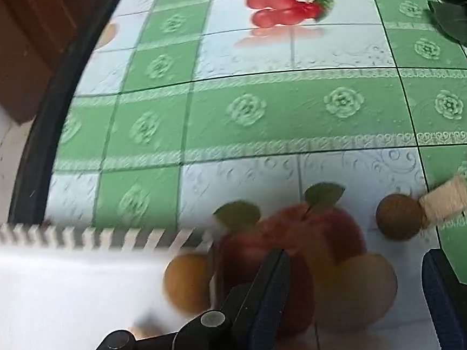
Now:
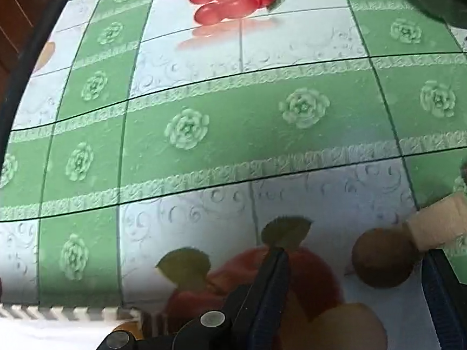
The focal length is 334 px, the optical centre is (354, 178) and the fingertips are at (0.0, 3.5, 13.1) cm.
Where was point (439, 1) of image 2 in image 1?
[457, 26]
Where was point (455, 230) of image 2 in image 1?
[456, 206]
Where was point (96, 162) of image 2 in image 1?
[161, 129]
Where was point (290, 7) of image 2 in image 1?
[333, 20]
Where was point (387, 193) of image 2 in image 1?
[405, 173]
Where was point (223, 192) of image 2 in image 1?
[275, 160]
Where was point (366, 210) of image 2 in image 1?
[387, 183]
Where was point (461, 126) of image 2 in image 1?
[466, 128]
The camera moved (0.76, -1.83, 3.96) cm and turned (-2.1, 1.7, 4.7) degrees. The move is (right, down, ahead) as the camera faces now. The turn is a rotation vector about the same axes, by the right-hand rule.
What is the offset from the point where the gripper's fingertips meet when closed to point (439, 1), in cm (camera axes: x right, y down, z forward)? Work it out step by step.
Match in image 1: (457, 26)
Lens distortion: too large to triangulate
Estimated depth ~ 18.8 cm
Right of the camera ~ 5.4 cm
Down from the camera ~ -11.3 cm
From the fingertips = (right, down, depth) - fingertips = (5.4, -11.3, 18.8) - (0.0, 3.5, 13.1) = (5.4, -14.8, 5.7) cm
If I closed now, would that point be between the fingertips? no
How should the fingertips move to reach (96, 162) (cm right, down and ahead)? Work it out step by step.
Match in image 1: (161, 129)
Lens distortion: too large to triangulate
Estimated depth ~ 13.4 cm
Right of the camera ~ -13.3 cm
Down from the camera ~ -0.8 cm
From the fingertips = (right, down, depth) - fingertips = (-13.3, -0.8, 13.4) - (0.0, 3.5, 13.1) = (-13.3, -4.3, 0.3) cm
If I closed now, would that point be between the fingertips? no
